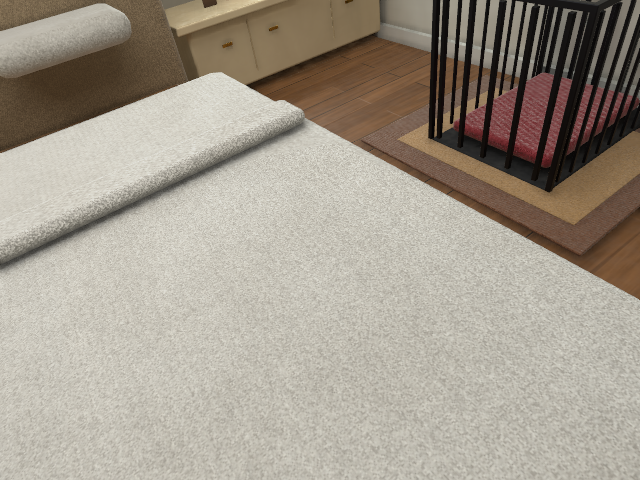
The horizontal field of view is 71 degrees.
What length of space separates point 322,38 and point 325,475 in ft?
10.150

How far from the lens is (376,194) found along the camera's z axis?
1.022 m

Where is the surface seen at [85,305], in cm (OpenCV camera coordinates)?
(-46.3, 12.9, 88.1)

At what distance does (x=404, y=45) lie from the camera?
129.26 inches

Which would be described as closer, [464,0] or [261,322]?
[261,322]

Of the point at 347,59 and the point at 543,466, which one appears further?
the point at 347,59

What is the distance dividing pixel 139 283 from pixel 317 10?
270.0 centimetres

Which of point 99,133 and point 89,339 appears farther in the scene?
point 99,133

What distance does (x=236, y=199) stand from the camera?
108.0 centimetres

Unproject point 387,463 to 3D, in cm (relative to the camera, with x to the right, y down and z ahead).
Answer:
(8.9, 29.5, 59.0)

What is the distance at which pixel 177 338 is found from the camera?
2.593ft

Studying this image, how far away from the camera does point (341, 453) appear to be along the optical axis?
607mm

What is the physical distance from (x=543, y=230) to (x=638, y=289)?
35.8 centimetres

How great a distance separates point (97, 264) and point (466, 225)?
0.787m

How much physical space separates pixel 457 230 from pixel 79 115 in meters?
2.250

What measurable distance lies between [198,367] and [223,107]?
99.0 centimetres

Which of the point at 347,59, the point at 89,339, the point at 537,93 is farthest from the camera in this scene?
the point at 347,59

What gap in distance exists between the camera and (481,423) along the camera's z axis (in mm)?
612

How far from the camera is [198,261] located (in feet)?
3.061

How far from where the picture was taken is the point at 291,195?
1.062 m

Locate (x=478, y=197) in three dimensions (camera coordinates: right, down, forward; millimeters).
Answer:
(664, -178, 1871)

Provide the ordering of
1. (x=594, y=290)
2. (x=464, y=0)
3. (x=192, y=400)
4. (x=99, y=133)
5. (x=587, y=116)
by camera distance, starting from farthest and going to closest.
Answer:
(x=464, y=0) > (x=587, y=116) > (x=99, y=133) > (x=594, y=290) > (x=192, y=400)

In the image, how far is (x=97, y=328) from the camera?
83.3cm
